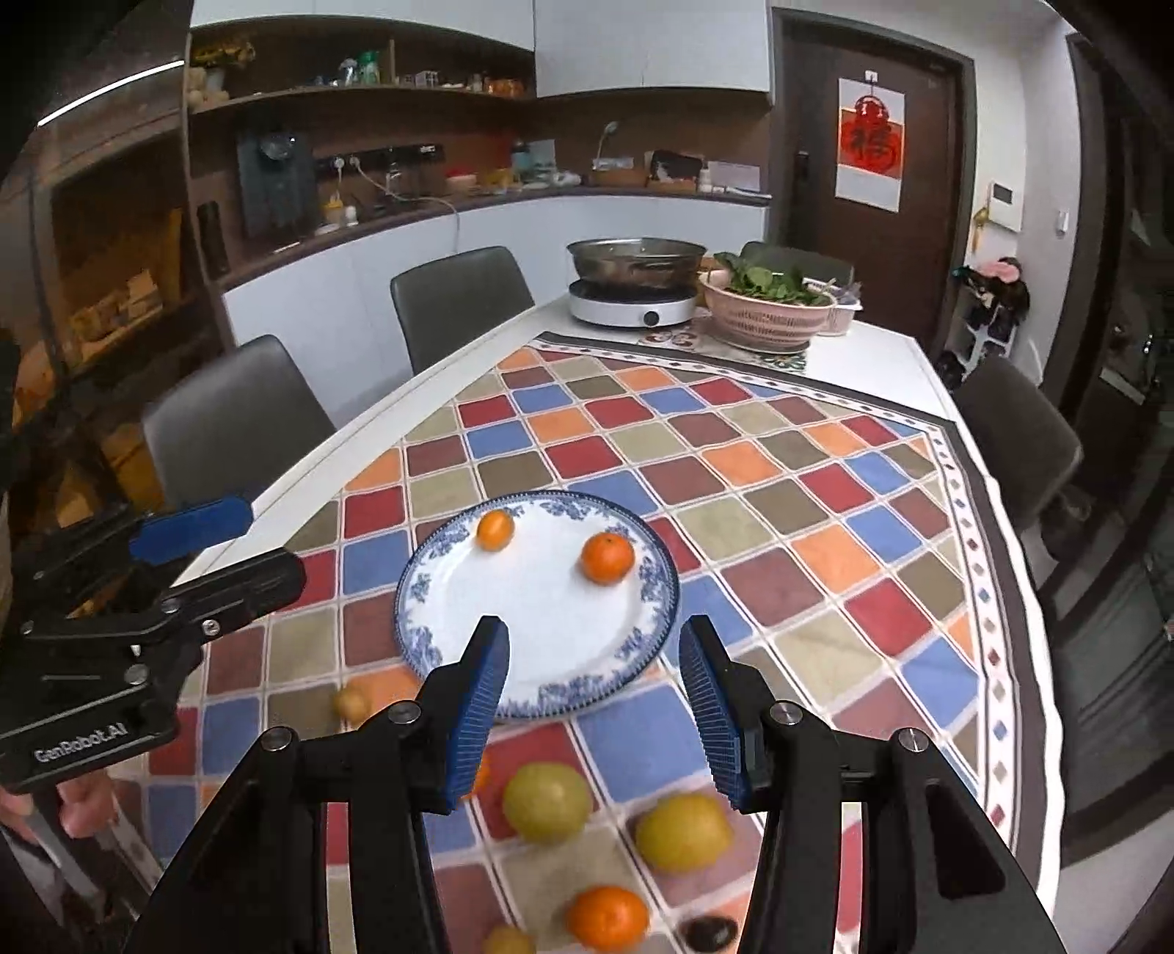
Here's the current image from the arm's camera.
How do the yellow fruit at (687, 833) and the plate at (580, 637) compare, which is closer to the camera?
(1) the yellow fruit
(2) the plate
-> 1
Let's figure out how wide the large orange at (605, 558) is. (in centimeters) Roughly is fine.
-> 4 centimetres
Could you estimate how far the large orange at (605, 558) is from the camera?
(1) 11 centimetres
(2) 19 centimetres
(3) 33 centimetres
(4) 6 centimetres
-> 3
